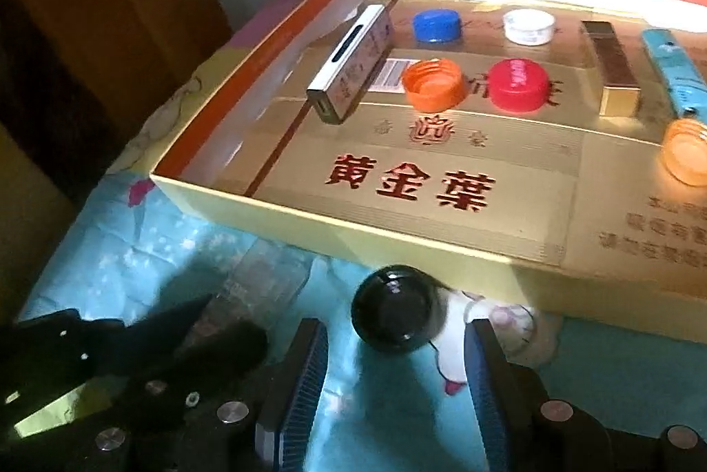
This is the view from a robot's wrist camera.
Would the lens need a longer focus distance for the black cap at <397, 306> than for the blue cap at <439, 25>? no
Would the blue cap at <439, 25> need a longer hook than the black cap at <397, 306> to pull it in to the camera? yes
